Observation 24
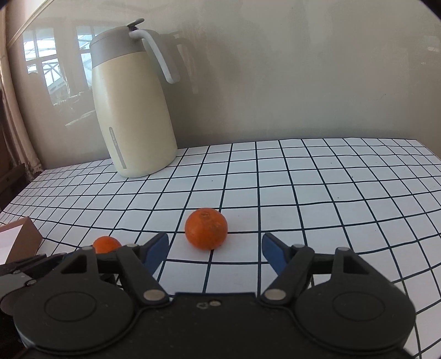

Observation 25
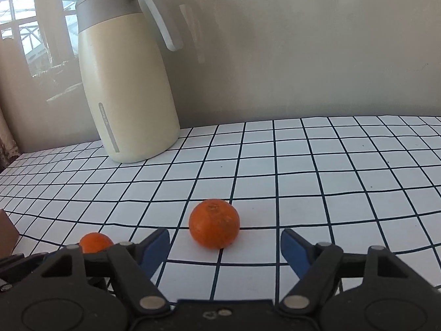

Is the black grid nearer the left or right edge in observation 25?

Right.

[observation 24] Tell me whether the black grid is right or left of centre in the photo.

Right.

